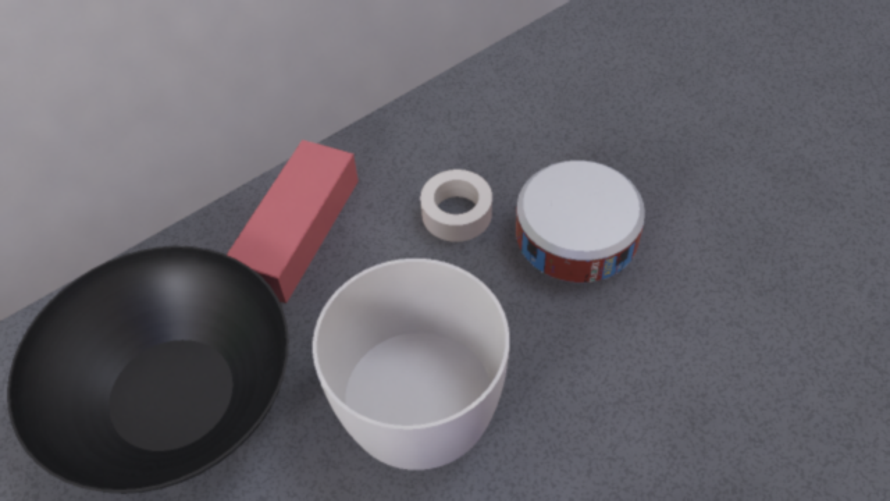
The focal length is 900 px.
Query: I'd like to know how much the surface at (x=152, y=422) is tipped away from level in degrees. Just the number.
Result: 0
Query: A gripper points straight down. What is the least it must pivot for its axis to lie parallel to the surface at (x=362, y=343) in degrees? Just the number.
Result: 11
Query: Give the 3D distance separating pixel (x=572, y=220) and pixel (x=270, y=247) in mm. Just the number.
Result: 200
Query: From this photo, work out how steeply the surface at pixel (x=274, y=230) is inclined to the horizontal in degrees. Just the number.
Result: 0
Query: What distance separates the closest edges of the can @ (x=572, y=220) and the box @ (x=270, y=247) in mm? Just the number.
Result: 123
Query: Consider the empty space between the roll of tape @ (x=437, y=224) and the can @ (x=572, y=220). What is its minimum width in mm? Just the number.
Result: 19
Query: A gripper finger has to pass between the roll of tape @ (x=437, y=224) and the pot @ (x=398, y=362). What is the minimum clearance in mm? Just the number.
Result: 74
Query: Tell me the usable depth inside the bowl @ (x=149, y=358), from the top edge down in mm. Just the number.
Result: 45
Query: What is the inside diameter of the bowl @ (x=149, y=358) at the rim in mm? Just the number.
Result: 161
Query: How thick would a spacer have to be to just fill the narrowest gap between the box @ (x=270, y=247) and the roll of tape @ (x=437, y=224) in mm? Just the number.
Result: 55
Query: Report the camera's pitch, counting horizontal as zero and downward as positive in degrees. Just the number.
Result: 54
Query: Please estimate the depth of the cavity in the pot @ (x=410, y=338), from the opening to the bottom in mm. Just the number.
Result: 68
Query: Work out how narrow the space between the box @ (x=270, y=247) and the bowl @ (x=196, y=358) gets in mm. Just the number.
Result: 11
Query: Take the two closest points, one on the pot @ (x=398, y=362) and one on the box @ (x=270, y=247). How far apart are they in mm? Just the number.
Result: 64
